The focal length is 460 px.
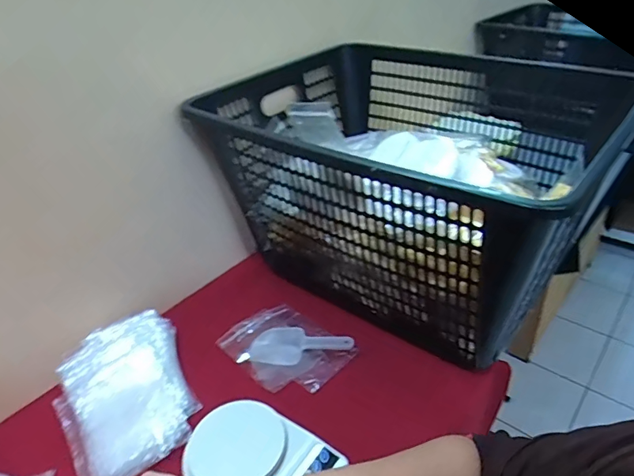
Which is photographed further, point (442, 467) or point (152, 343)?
point (152, 343)

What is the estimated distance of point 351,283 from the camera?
0.680 m

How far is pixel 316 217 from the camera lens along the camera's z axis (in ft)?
2.031

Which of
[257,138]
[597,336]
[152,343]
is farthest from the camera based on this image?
[597,336]

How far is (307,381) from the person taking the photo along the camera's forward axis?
0.657 metres

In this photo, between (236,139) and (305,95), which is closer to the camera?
(236,139)

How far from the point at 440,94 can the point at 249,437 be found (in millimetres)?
716

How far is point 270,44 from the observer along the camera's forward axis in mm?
1468

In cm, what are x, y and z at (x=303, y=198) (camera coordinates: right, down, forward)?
(-1.7, -5.3, 61.5)

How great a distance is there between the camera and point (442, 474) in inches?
13.92

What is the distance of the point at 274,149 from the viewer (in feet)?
1.933

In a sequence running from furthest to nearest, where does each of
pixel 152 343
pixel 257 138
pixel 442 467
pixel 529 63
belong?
pixel 529 63 → pixel 152 343 → pixel 257 138 → pixel 442 467

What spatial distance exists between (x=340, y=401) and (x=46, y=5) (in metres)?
0.659

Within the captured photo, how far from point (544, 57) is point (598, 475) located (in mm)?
812

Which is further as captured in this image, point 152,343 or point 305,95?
point 305,95

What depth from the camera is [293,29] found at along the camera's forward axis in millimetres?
1323

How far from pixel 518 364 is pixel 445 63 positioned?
4.125 feet

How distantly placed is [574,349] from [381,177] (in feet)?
5.415

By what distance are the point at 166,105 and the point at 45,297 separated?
1.260 feet

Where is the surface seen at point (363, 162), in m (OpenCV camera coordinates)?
(0.050, -0.080, 0.494)

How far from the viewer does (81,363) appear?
2.089ft

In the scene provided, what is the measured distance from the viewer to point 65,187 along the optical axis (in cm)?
77.0

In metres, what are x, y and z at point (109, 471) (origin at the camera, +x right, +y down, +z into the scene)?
(-0.245, 0.276, 0.548)
